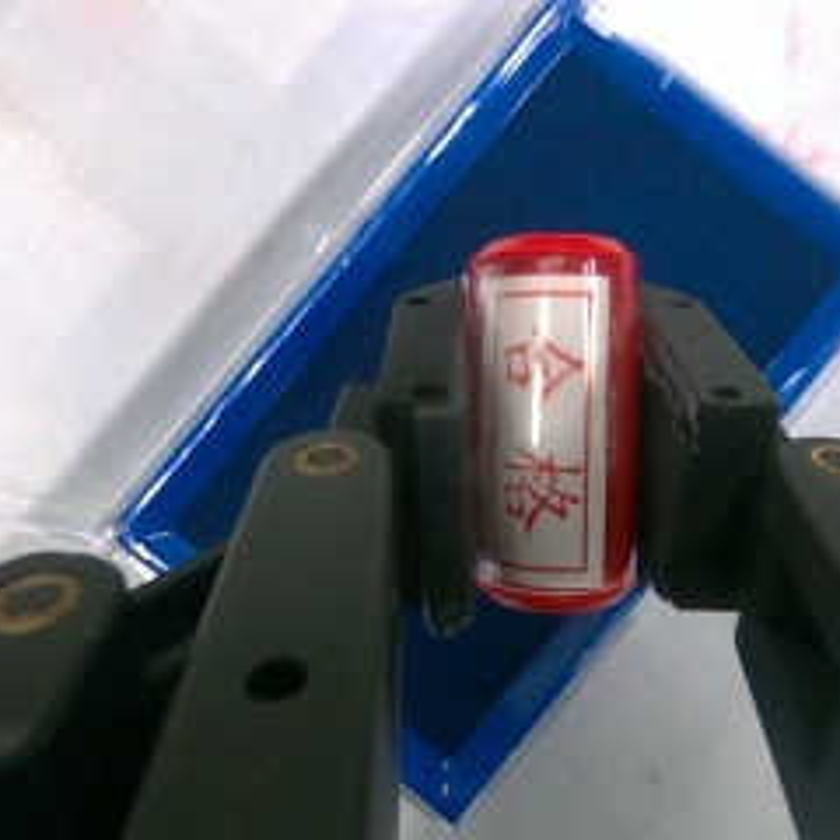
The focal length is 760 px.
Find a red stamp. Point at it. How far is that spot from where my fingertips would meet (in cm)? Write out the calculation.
Where the fingertips would meet: pixel (523, 387), depth ~ 10.8 cm
Red stamp: pixel (551, 449), depth ~ 9.6 cm
Ahead = object depth - fingertip depth = 9.6 - 10.8 = -1.2 cm
Right of the fingertips ~ 0.3 cm
Down from the fingertips ~ 0.8 cm
Total distance = sqrt(ahead**2 + right**2 + down**2) = sqrt((-1.2)**2 + 0.3**2 + 0.8**2) = 1.5 cm
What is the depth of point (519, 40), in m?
0.139
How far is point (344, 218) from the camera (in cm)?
15.6
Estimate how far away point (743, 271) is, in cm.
14.0
